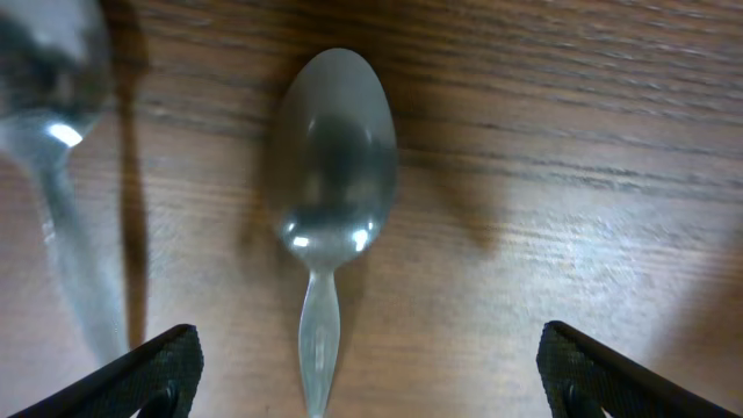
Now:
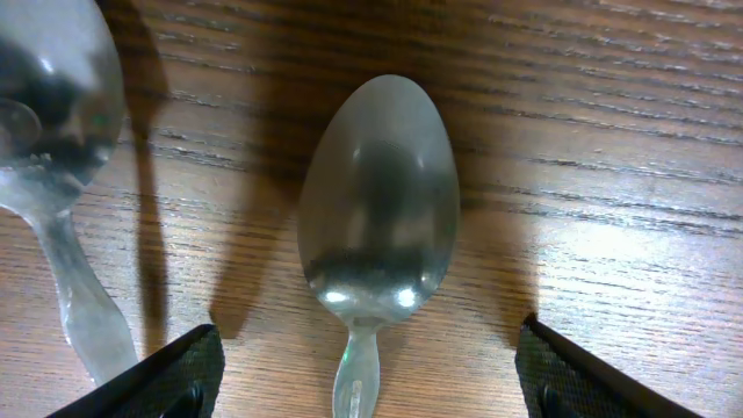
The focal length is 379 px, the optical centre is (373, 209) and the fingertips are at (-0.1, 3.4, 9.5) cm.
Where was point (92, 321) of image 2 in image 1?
[79, 270]
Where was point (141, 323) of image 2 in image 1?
[122, 280]
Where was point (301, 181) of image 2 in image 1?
[267, 142]
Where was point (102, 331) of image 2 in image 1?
[88, 282]
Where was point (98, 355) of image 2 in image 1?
[82, 304]
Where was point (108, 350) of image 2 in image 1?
[92, 300]
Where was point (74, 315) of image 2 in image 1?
[65, 261]
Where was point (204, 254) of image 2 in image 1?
[182, 211]
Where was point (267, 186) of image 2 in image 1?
[238, 147]
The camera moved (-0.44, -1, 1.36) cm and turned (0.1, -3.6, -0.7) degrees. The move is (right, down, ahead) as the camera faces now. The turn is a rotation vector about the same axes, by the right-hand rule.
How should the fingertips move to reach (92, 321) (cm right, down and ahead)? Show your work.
Same point in image 1: (79, 270)
Lens distortion: small
Without the rotation = (79, 270) rotated by (-0.1, 3.6, 0.7) degrees = (115, 265)
Shift in y = 265 - 321 = -56 px
Pixels from centre = 265 - 209 = 56 px
Depth = (focal length * move down - pixels from centre * move ahead) / shift = (379 * (-1) - 56 * 1.36) / (-56) = (-379 - 76.16) / (-56) = -455.16 / (-56) = 8.1 cm
Right of the camera = (x - centre x) * depth / focal length = (92 - 373) * 8.1 / 379 = -6.0 cm
Down from the camera = (y - centre y) * depth / focal length = (321 - 209) * 8.1 / 379 = 2.4 cm
From the fingertips = (right, down, depth) - fingertips = (-6.0, 2.4, 8.1) - (-0.1, 3.4, 9.5) = (-5.9, -1.0, -1.4) cm
If I closed now, would that point be between the fingertips? no
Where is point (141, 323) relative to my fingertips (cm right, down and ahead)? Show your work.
Same point in image 1: (122, 280)
Lens distortion: small
Without the rotation = (122, 280) rotated by (-0.1, 3.6, 0.7) degrees = (154, 275)
Shift in y = 275 - 323 = -48 px
Pixels from centre = 275 - 209 = 66 px
Depth = (focal length * move down - pixels from centre * move ahead) / shift = (379 * (-1) - 66 * 1.36) / (-48) = (-379 - 89.76) / (-48) = -468.76 / (-48) = 9.8 cm
Right of the camera = (x - centre x) * depth / focal length = (141 - 373) * 9.8 / 379 = -6.0 cm
Down from the camera = (y - centre y) * depth / focal length = (323 - 209) * 9.8 / 379 = 2.9 cm
From the fingertips = (right, down, depth) - fingertips = (-6.0, 2.9, 9.8) - (-0.1, 3.4, 9.5) = (-5.9, -0.5, 0.3) cm
If I closed now, would that point be between the fingertips? no
